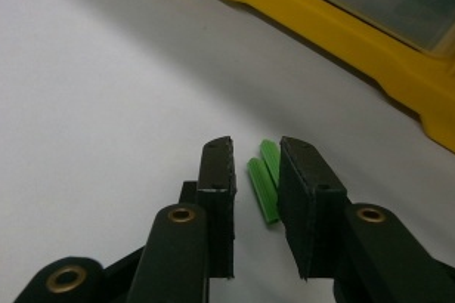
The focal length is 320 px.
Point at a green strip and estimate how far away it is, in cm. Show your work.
Pixel: (257, 170)
Endpoints: (255, 159), (276, 222)
Apparent span = sqrt((276 - 255)^2 + (222 - 159)^2) = 66 px
Real span ≈ 2.2 cm
Distance from the camera = focal length * real span / apparent span = 320 * 2.2 / 66 = 10.7 cm
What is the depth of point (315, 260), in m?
0.07
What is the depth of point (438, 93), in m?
0.13
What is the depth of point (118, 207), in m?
0.11
